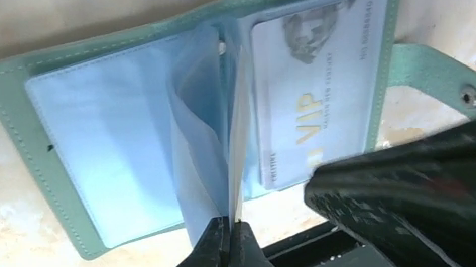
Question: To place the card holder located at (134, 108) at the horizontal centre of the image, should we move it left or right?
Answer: right

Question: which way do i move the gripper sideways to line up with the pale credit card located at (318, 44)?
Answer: right

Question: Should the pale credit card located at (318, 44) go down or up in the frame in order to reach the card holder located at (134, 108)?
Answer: down

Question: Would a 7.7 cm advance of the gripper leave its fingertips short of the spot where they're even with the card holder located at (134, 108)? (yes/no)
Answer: no

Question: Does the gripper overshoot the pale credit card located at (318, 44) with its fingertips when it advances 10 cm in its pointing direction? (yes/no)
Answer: yes

